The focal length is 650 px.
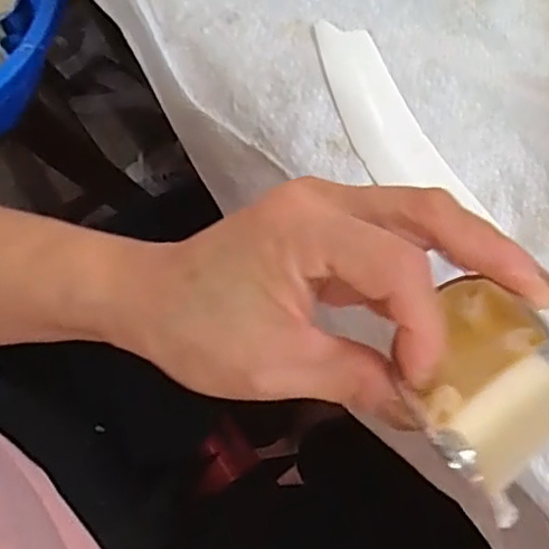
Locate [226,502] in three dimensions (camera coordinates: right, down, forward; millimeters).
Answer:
(-30, 149, 459)

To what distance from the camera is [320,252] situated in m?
0.189

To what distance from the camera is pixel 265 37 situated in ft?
1.091

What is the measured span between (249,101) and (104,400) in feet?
0.655

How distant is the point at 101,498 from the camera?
37.0 centimetres

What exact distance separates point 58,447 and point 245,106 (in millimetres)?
205

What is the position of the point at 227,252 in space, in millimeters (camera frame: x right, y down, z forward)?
(-14, -7, 201)

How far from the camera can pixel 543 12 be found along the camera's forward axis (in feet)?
1.053

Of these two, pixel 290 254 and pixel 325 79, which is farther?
pixel 325 79

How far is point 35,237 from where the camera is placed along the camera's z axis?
0.247 m

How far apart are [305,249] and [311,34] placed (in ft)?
0.603

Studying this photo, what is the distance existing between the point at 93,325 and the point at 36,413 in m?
0.169

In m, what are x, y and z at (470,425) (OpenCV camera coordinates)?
(0.055, 0.042, 0.183)

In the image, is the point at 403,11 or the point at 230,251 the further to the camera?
the point at 403,11

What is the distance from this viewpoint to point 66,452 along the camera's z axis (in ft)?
1.220

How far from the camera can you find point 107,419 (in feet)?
1.316

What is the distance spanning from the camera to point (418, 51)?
325mm

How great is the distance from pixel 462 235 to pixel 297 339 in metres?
0.060

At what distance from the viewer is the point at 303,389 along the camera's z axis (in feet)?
0.687

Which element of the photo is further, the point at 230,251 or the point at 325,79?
the point at 325,79

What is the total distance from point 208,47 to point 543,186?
184 mm
